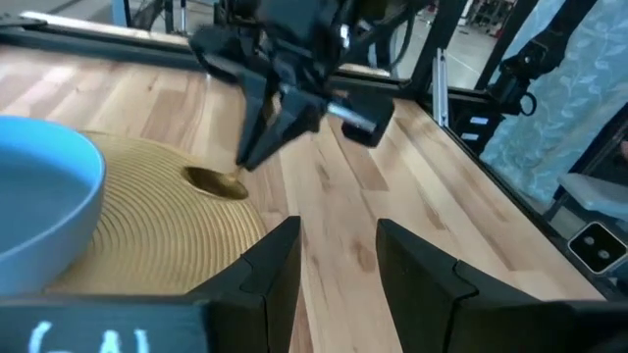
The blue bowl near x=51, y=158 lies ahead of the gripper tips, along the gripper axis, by 143 millimetres.
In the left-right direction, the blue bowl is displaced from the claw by 221 millimetres left.
